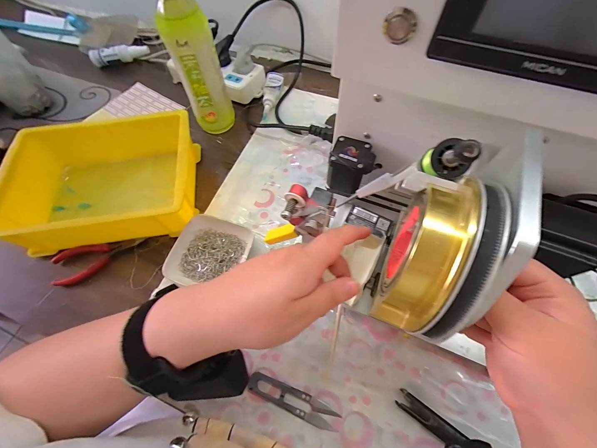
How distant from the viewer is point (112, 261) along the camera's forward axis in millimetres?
356

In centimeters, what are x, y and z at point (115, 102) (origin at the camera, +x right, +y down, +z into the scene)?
(-35.8, -23.8, 51.1)

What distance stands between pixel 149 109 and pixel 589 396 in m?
0.662

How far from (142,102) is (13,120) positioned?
0.979 ft

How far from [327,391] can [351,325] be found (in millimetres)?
75

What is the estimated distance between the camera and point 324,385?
0.287 metres

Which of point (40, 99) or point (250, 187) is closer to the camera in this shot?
point (250, 187)

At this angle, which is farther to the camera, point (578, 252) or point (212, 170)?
point (212, 170)

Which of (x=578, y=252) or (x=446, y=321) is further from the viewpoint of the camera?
(x=578, y=252)

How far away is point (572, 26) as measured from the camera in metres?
0.391

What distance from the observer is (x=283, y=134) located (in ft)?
1.513

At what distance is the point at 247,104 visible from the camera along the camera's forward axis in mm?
495

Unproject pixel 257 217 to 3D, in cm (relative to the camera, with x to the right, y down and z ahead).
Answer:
(-6.0, -0.9, 38.8)

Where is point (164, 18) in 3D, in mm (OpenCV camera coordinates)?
(-159, -244, 310)

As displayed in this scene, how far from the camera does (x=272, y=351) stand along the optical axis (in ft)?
1.002

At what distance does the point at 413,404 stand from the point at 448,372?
0.178 ft

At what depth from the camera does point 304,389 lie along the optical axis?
0.285m

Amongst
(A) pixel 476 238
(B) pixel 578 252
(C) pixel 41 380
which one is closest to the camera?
(A) pixel 476 238

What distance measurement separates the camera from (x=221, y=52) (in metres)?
0.477

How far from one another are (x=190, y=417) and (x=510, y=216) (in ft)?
1.087

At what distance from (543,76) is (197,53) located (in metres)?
0.371

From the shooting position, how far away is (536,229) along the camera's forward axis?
139 mm

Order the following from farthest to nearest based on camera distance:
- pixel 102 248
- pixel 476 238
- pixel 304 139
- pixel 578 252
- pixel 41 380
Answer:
pixel 304 139, pixel 102 248, pixel 578 252, pixel 41 380, pixel 476 238
